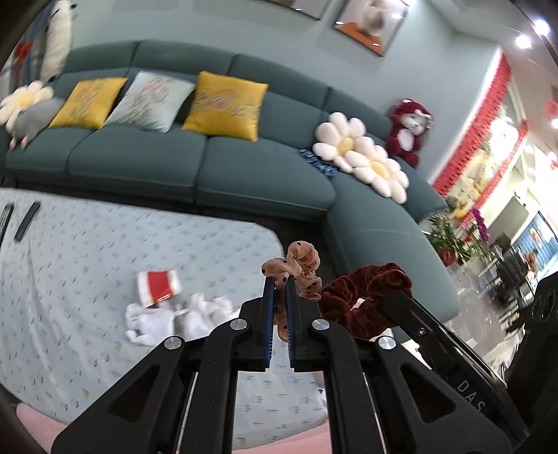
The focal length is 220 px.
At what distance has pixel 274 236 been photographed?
0.63 m

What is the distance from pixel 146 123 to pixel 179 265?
0.87m

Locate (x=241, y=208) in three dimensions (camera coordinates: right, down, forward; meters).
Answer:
(-0.182, -0.088, 1.010)

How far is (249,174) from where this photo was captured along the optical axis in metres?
0.94

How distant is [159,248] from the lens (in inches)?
17.91

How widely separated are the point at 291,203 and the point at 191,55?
3.809ft

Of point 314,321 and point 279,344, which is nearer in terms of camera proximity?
point 314,321

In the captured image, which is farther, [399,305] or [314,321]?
[399,305]

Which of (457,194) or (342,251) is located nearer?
(342,251)

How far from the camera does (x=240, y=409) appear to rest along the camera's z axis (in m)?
0.27

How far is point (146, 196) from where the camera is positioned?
0.84 metres

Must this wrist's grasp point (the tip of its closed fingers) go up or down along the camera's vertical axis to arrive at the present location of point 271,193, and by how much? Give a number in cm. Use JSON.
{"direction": "up", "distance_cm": 18.9}

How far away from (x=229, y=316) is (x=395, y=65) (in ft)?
6.89

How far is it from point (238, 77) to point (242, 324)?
4.823ft

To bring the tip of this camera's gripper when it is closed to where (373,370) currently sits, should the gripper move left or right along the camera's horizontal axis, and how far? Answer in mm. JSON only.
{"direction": "right", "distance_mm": 37}

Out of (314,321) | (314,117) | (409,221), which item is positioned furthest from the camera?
(314,117)

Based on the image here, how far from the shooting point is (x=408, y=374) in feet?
0.17

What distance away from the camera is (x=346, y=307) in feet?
0.53

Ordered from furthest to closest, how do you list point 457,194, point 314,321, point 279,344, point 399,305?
point 457,194 > point 279,344 > point 399,305 > point 314,321

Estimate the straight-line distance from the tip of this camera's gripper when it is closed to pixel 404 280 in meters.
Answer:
0.09

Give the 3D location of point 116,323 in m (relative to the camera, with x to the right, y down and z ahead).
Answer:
(-0.312, 0.185, 0.292)

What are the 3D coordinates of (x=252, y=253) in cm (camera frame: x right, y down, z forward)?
(-7.1, 7.0, 55.6)

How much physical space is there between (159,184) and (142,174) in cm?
9.1

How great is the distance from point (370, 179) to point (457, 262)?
251.1cm

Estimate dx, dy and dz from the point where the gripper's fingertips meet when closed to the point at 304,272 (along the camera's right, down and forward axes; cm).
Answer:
(1.8, -0.2, 2.1)

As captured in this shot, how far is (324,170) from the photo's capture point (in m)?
1.21

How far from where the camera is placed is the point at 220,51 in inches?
39.92
